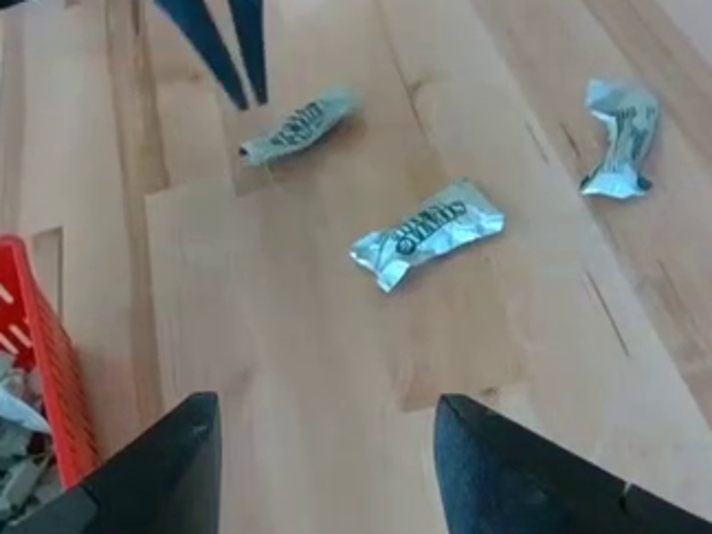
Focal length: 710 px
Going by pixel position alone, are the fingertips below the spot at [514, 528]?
No.
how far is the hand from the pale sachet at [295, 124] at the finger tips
About 23.6 cm.
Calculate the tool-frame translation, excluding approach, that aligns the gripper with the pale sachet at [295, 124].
Right: 0.3 cm / up: 2.1 cm.
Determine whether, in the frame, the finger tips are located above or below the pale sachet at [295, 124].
Below.
